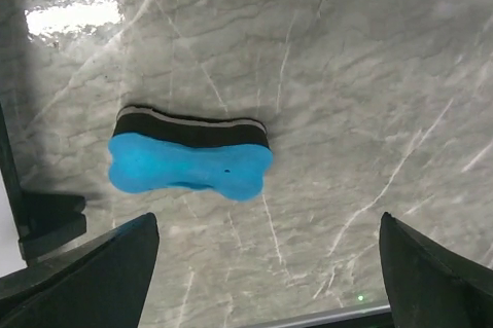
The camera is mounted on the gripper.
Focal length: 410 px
the eraser at (190, 159) left/right of gripper: Left.
gripper advance to level with the eraser at (190, 159): 4 cm.
